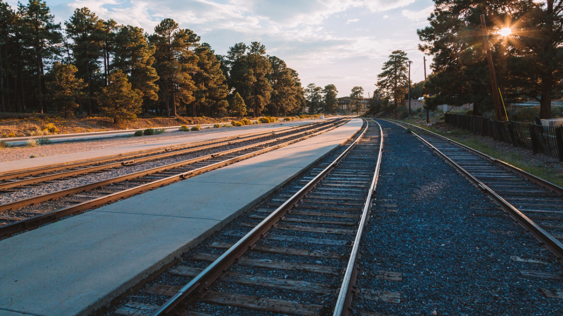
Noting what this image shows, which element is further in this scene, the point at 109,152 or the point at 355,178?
the point at 109,152

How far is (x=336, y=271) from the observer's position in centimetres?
375

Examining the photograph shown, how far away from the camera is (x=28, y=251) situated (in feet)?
13.3

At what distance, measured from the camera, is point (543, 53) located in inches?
761

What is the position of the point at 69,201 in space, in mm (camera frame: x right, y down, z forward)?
(-4596, 947, 6664)

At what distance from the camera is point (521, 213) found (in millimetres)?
5566

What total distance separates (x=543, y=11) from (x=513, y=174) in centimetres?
1809

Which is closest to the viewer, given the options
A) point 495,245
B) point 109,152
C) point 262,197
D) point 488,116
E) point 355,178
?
point 495,245

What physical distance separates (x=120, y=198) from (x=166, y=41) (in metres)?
49.4

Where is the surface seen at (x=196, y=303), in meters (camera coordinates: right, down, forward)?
(-0.86, 1.47, 3.11)

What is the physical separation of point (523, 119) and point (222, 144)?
79.9 ft

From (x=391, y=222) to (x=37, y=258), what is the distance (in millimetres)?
5264

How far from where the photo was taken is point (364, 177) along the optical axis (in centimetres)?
911

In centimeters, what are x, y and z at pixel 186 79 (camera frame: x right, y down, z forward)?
(-1570, -1302, 5075)

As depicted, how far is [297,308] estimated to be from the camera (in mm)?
3035

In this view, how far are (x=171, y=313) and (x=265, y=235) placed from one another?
83.3 inches

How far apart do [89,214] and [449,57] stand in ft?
98.6

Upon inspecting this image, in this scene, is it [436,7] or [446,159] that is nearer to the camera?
[446,159]

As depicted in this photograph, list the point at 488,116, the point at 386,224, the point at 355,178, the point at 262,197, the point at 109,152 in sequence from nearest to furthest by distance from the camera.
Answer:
the point at 386,224 → the point at 262,197 → the point at 355,178 → the point at 109,152 → the point at 488,116

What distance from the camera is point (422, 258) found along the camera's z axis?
414cm

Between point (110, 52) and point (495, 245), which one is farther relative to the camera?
point (110, 52)

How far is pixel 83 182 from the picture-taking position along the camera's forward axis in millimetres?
8414

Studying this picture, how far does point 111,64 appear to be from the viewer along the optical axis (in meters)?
48.5
